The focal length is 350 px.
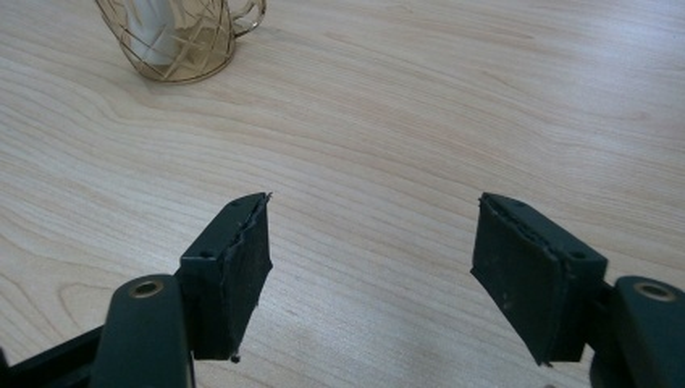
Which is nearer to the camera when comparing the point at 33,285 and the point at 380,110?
the point at 33,285

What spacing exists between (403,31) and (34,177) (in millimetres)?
250

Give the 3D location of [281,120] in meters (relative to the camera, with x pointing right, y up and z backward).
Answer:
(-0.035, 0.043, -0.208)

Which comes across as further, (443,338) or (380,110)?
(380,110)

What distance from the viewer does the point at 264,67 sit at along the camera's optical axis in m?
0.238

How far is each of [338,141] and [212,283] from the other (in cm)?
14.0

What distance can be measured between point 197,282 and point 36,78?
25.9 cm

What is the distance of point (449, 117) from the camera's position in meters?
0.209

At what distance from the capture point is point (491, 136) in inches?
7.85

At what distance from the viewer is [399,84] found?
8.90 inches

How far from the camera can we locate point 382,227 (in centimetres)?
16.6

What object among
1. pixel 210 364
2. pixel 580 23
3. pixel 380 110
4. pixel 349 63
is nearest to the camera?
pixel 210 364

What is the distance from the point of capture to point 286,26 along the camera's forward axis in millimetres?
267

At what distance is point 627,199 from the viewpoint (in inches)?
6.86

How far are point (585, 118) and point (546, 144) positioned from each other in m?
0.037

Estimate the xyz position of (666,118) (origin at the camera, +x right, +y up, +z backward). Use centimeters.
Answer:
(19.3, 4.4, -20.7)

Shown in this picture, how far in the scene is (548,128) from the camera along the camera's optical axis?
0.203 meters

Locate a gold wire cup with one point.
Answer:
(180, 41)
